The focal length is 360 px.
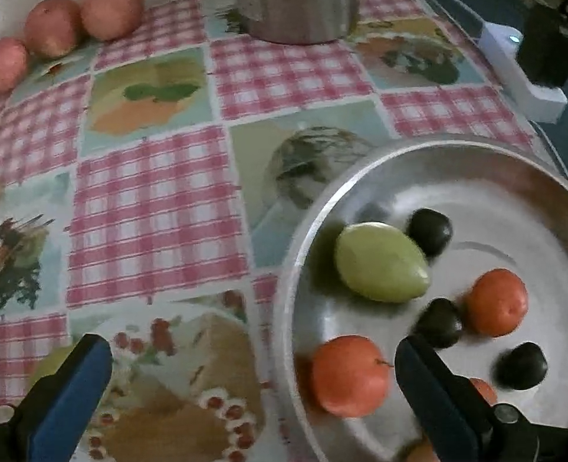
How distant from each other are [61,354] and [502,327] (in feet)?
0.79

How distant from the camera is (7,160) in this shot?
267 mm

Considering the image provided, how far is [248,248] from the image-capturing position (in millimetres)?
218

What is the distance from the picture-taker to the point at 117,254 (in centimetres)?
21.9

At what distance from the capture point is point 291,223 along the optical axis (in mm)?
224

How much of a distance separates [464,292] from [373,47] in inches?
9.30

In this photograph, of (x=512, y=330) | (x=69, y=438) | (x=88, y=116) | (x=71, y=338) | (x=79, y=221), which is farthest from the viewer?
(x=88, y=116)

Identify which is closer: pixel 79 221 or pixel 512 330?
pixel 512 330

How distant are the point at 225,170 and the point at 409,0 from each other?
32.5 cm

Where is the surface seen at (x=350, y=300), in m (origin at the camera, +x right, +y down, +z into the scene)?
(0.037, 0.039, 0.198)

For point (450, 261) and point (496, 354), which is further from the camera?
point (450, 261)

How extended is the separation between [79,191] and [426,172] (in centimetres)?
24.9

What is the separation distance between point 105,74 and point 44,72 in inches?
4.57

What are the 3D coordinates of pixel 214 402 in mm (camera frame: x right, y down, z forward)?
(-36, 93, 178)

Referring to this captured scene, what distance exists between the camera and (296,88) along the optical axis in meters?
0.28

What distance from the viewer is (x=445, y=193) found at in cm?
22.2

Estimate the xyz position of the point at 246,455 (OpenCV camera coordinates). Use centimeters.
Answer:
(-1.7, 11.8, 16.4)

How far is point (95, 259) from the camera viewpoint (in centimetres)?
21.8

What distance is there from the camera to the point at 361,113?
264mm

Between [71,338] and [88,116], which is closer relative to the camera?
[71,338]

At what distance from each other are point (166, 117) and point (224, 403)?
218 mm

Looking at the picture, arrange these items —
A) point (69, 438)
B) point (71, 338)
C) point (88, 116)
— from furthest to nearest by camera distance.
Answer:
1. point (88, 116)
2. point (71, 338)
3. point (69, 438)

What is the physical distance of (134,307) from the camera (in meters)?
0.20
